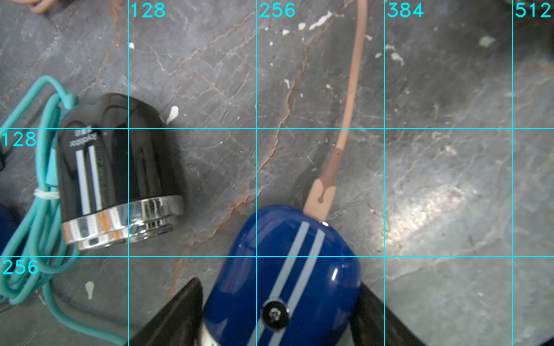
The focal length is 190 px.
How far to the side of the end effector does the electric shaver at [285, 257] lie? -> 0.4 cm to the right.
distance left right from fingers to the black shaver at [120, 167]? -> 7.0 cm to the left.
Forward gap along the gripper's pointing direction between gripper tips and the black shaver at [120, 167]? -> About 1.7 cm.
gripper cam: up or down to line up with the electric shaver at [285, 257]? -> Up.
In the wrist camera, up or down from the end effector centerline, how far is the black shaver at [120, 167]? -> 5.1 cm up.
